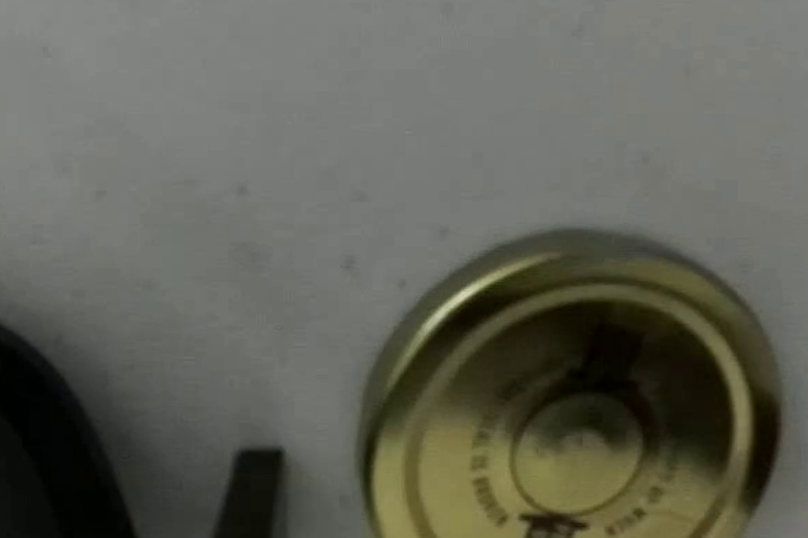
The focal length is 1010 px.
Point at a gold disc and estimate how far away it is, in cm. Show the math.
Position in the image: (570, 393)
Edges: (363, 434), (776, 434)
Span in pixels = 776 - 363 = 413 px
Actual span ~ 6.7 cm
Depth = focal length * actual span / span in pixels = 1010 * 6.7 / 413 = 16.4 cm
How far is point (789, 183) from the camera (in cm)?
15.4
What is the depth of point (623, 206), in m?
0.151
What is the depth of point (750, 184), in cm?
15.3
